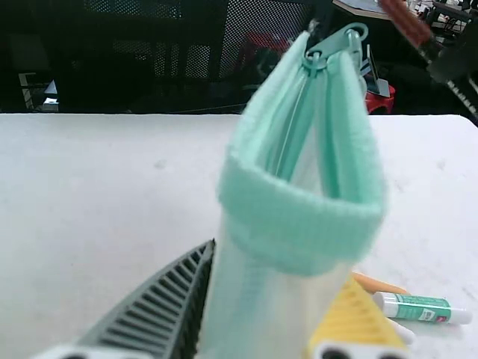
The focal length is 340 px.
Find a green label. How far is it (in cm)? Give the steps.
Position in the image: (422, 308)
Edge pixels: (421, 320), (423, 297)
Span in pixels = sqrt((423 - 421)^2 + (320 - 297)^2) = 23 px
Real span ≈ 1.9 cm
Distance = focal length * real span / span in pixels = 340 * 1.9 / 23 = 28.1 cm
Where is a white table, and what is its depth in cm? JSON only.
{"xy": [90, 194], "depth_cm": 36.2}
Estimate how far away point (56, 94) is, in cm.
70.3
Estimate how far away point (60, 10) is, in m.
0.516
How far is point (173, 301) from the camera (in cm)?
9.3
